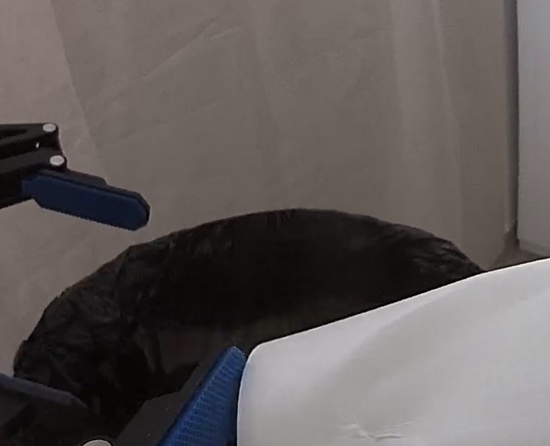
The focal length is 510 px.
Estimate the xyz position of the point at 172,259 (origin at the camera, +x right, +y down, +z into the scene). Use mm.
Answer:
(-58, 20, 279)

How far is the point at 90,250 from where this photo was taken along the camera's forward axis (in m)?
0.596

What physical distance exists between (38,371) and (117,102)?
1.305 feet

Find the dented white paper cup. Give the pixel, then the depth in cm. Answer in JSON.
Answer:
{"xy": [445, 421], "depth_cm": 9.1}

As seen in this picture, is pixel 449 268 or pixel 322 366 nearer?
pixel 322 366

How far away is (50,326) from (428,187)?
0.886 metres

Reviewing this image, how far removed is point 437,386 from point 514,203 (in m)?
1.463

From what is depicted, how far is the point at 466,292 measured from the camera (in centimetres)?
10.9

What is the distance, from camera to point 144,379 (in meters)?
0.280

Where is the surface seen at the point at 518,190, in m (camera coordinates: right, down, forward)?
(0.694, -0.094, 1.338)

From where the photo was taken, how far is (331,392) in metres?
0.105

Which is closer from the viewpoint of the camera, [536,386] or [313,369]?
[536,386]

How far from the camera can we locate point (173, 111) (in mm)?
610

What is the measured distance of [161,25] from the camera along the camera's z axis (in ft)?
1.838

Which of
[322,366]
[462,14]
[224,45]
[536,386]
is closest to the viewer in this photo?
[536,386]

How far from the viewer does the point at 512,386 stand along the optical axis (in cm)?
8.9

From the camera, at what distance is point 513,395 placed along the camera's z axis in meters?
0.088

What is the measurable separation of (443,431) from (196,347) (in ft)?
0.765
